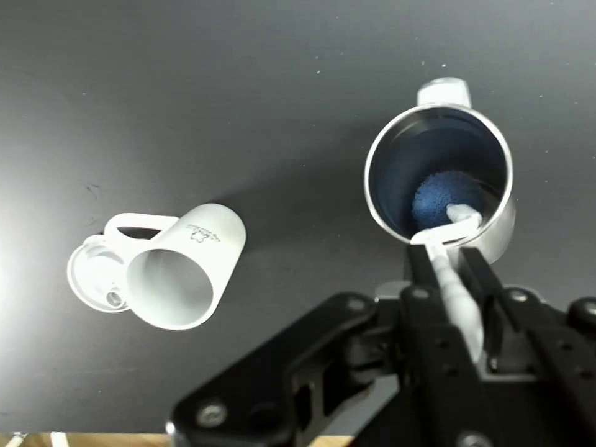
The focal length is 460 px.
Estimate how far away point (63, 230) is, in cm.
51.5
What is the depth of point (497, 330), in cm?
12.7
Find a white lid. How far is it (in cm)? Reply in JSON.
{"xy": [96, 261], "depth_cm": 51.9}
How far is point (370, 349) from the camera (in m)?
0.120
